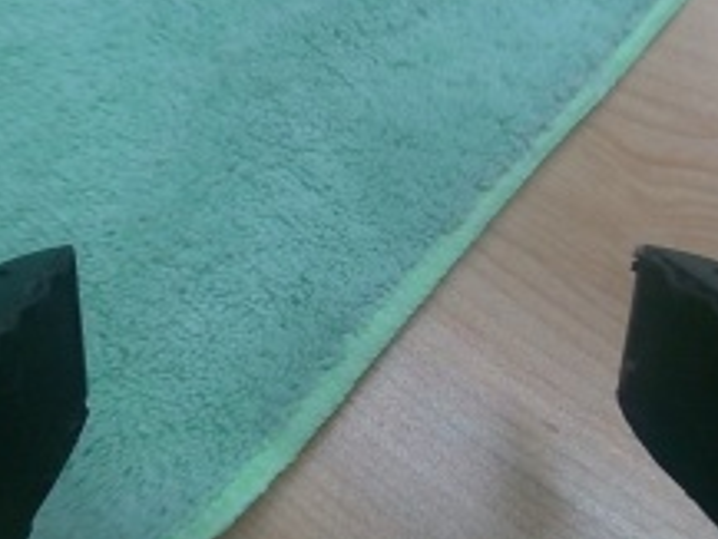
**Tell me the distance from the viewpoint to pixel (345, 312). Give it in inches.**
~5.8 in

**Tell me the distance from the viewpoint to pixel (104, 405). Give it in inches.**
~5.4 in

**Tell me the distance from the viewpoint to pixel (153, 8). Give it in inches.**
~7.3 in

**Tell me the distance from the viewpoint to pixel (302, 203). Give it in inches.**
~6.2 in

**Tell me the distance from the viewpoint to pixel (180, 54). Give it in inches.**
~7.0 in

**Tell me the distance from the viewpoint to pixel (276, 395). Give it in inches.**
~5.5 in

